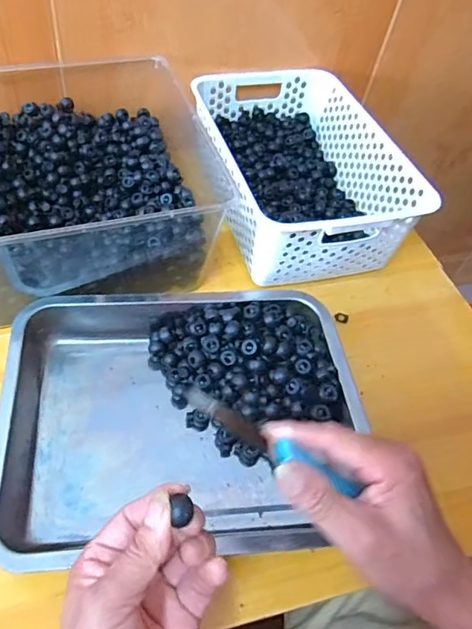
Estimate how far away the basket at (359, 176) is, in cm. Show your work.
Edges: (192, 80), (440, 207)
Real size ≈ 35.1 cm
Size in pixels = √((440 - 192)² + (207 - 80)²) = 279 px
Focal length ≈ 490 px
Depth = focal length · real size / size in pixels = 490 · 35.1 / 279 = 61.6 cm
